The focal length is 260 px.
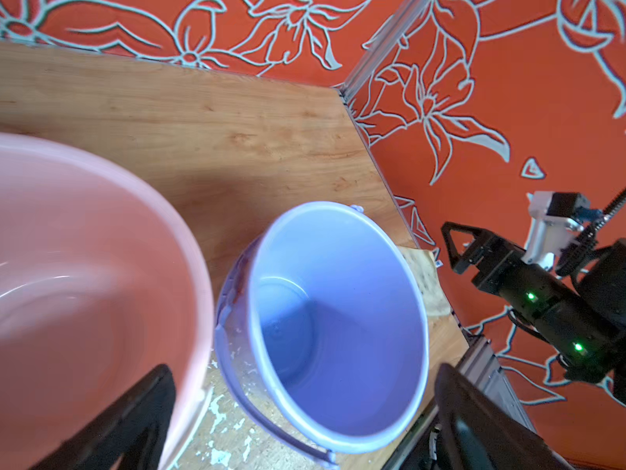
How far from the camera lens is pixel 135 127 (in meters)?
0.383

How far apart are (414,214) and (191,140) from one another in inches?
23.60

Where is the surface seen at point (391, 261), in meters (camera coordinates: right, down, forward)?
(0.095, 0.030, 0.324)

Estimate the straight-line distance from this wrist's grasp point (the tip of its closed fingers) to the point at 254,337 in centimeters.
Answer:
10.7

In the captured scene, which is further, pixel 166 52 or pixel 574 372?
pixel 166 52

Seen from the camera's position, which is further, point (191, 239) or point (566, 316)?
point (566, 316)

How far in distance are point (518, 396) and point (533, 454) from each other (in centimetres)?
79.6

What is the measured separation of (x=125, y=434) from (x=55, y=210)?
0.663 feet

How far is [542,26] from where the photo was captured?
496mm

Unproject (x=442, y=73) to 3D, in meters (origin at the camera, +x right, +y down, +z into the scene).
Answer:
(0.308, -0.361, 0.631)

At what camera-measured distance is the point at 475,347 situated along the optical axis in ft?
2.088

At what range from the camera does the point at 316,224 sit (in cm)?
30.3

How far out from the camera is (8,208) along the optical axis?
17.9 centimetres

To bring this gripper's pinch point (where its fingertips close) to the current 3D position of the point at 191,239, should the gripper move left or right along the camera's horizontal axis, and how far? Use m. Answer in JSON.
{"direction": "left", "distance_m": 0.085}

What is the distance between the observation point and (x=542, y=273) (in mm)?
326

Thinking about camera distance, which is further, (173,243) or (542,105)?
(542,105)

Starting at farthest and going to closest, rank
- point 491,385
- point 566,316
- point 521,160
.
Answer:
point 491,385, point 521,160, point 566,316

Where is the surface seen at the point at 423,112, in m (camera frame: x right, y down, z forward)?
(0.284, -0.295, 0.683)

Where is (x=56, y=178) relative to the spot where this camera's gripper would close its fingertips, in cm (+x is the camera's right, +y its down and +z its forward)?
(-17.2, -8.4, 7.5)

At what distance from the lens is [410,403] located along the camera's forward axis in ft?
0.807

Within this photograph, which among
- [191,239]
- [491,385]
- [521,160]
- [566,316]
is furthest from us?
[491,385]

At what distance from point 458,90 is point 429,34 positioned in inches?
5.92

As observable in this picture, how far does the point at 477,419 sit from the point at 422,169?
28.35 inches

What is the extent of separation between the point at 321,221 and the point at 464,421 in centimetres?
23.2

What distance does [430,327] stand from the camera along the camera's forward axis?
580mm

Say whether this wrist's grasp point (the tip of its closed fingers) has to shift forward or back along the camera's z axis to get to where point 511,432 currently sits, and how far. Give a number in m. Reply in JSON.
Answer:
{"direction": "back", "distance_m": 0.027}

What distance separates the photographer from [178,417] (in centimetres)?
15.0
